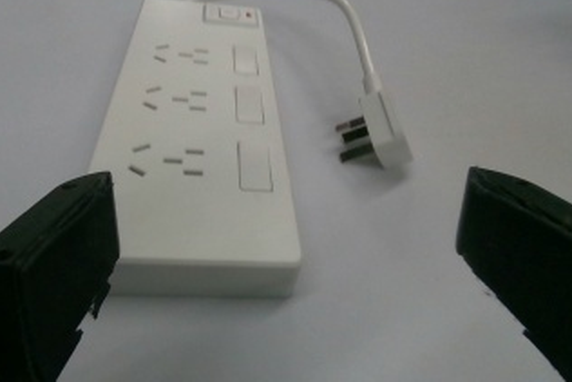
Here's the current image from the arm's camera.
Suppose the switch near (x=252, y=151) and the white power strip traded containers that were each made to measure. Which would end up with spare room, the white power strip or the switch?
The switch.

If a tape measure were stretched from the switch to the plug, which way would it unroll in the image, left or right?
Right.

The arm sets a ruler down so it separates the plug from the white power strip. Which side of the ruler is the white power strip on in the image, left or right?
Left.

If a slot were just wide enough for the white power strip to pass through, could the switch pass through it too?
Yes.

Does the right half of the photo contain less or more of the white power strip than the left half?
Less.

